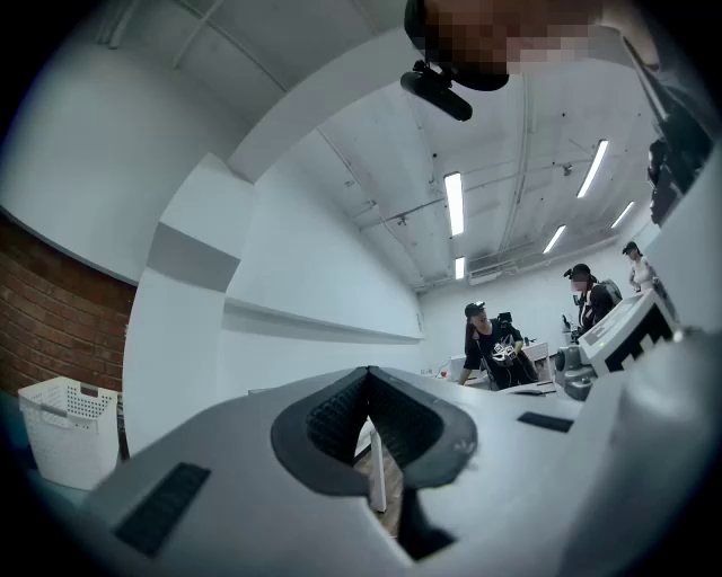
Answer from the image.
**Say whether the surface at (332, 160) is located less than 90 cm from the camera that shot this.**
No.

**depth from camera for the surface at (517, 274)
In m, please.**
3.772

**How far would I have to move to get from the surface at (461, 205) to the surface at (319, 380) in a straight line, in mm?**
2441

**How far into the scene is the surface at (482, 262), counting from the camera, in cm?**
387.2

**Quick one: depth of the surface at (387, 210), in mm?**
2231

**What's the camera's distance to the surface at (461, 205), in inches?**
73.3

